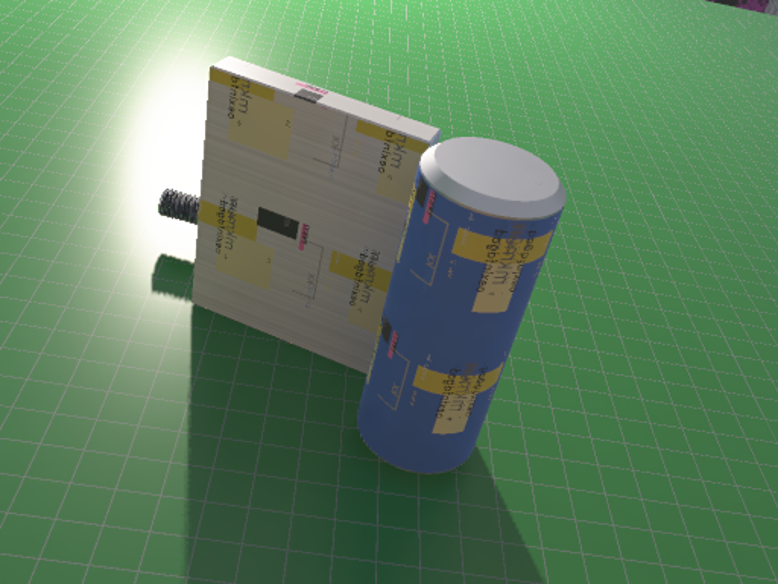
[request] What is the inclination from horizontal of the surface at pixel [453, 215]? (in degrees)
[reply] About 90°
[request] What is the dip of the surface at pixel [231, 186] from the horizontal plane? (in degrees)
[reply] About 90°
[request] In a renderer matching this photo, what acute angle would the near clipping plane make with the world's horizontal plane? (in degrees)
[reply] About 55°
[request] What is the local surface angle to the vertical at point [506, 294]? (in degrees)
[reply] About 0°
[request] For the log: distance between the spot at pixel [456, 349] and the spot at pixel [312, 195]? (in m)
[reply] About 0.10 metres
